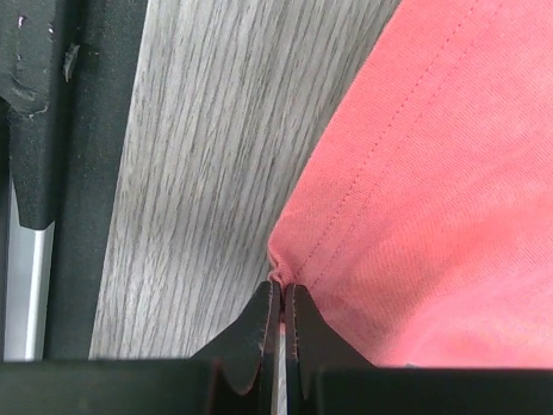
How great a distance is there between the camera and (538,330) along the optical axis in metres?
0.152

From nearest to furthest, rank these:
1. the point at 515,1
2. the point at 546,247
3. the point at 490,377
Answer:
the point at 490,377, the point at 515,1, the point at 546,247

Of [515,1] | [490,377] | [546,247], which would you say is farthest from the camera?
[546,247]

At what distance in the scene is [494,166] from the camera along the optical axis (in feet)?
0.418

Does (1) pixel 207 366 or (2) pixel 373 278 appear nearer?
(1) pixel 207 366

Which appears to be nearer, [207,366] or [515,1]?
[207,366]

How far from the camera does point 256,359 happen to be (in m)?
0.083

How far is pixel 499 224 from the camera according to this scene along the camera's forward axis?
133 mm

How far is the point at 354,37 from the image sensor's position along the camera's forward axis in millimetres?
119

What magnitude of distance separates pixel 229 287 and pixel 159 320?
0.027 m

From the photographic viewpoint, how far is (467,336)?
0.153 metres

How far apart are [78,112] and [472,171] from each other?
11.1cm

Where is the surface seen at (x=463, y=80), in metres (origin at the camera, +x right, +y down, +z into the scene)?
(0.048, -0.033, 0.121)

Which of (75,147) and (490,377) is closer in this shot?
(490,377)

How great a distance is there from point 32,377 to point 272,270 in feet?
0.368

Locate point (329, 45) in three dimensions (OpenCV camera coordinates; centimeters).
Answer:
(1.3, -4.1, 12.0)

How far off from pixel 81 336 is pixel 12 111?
0.083 meters

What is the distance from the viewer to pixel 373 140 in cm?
12.8

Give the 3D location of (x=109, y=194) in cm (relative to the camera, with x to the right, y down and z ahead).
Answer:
(-5.1, -0.4, 14.4)

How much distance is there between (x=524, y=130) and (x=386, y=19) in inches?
1.87

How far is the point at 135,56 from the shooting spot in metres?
0.126

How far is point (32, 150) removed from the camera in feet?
0.422

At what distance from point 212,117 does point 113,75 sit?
29 millimetres
